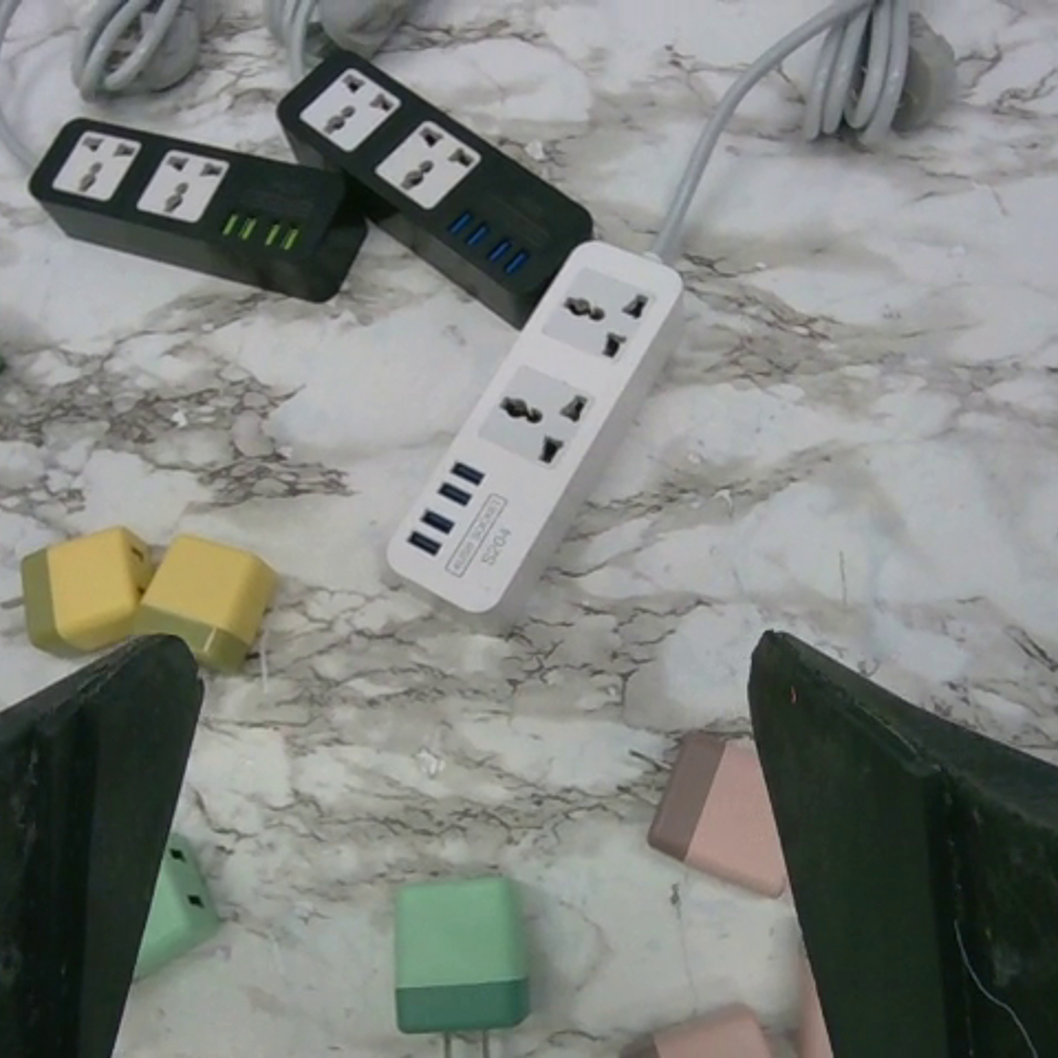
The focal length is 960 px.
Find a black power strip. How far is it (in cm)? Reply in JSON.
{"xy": [446, 192], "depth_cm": 40.4}
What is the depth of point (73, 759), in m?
0.108
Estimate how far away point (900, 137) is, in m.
0.417
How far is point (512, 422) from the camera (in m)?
0.365
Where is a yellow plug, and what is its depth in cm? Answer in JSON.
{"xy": [212, 583], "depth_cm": 36.7}
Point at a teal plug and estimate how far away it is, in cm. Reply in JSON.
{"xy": [459, 942], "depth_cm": 30.8}
